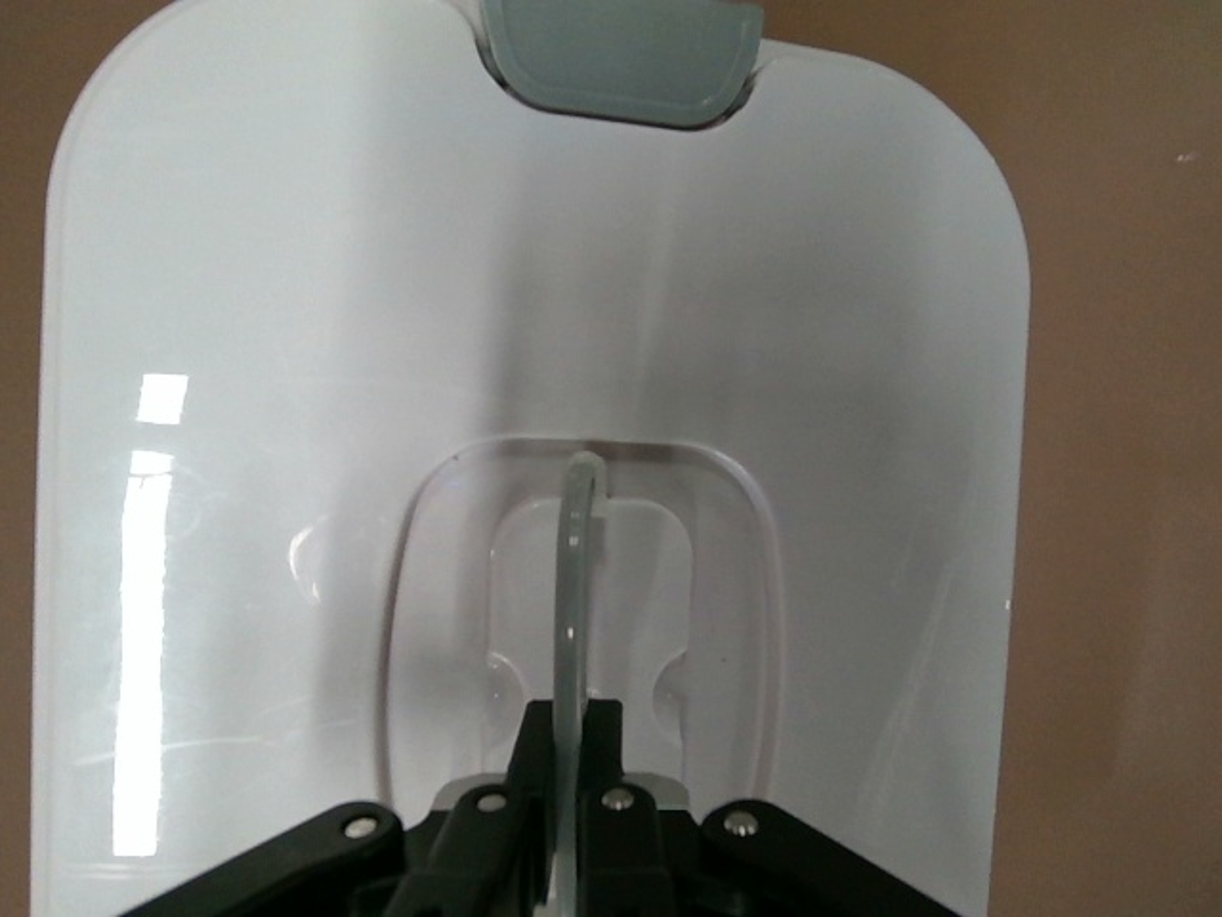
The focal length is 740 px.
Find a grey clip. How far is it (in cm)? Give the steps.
Pixel: (646, 62)
Edge pixels: (493, 63), (753, 63)
Span in pixels = 753 − 493 = 260 px
Actual span ≈ 7.0 cm
Distance from the camera = focal length × actual span / span in pixels = 740 × 7.0 / 260 = 19.9 cm
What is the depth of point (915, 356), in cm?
21.7
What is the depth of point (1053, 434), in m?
0.34
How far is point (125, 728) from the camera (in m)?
0.18
